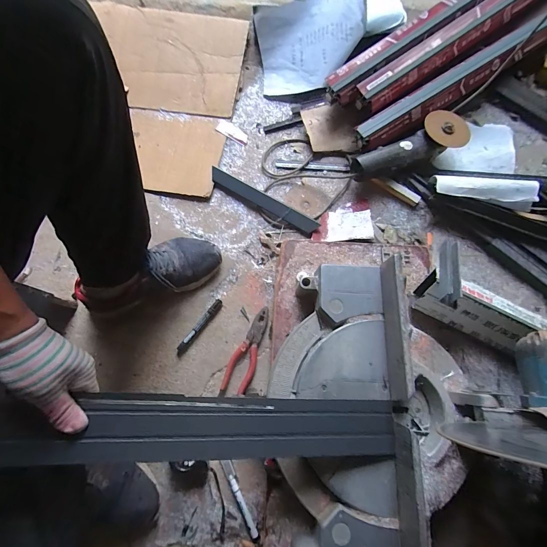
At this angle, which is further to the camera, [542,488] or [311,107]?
[311,107]

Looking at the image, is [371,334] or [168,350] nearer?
[371,334]

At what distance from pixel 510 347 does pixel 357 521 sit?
39.1 cm

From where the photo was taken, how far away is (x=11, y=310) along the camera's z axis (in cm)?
30.0

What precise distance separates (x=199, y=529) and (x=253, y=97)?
0.95 meters

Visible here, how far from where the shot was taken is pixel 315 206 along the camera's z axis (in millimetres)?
706

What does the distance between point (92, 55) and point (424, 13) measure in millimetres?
771

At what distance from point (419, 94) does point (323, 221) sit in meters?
0.37

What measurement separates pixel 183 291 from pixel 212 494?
37.7 centimetres

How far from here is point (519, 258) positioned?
620 millimetres

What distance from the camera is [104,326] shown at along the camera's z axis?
61.6 cm

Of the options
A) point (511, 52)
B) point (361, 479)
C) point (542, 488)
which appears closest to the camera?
point (361, 479)

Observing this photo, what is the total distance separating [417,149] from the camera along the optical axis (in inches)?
26.30

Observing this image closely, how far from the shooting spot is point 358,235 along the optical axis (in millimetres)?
650

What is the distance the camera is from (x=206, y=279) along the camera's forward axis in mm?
639

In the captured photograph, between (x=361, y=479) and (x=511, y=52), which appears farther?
(x=511, y=52)

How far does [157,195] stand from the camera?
0.71 meters

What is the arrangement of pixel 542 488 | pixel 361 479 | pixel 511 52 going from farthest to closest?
pixel 511 52 > pixel 542 488 > pixel 361 479

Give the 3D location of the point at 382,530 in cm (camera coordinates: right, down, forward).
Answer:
(15.3, 36.2, 42.2)

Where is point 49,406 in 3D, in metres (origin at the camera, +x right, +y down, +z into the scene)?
(-0.237, 0.140, 0.316)

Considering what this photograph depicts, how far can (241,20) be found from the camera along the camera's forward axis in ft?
2.65

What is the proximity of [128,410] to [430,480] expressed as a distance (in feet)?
1.37

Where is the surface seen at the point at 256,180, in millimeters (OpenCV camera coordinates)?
(-41, -225, 725)
